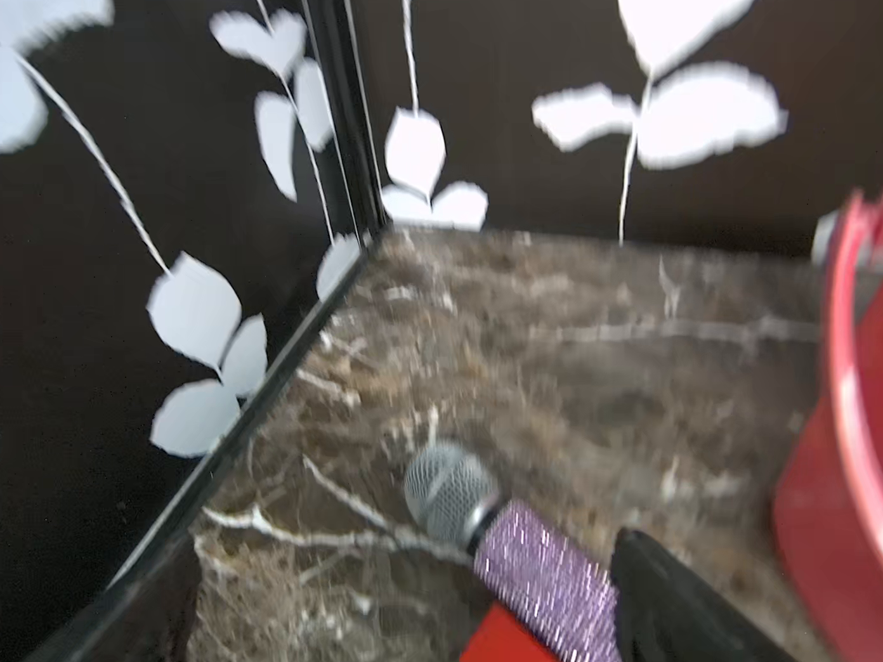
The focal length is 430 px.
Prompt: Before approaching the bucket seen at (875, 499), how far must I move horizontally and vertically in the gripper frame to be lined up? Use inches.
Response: right: 6 inches, down: 1 inch

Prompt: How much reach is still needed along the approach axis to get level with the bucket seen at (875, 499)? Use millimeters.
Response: 33 millimeters

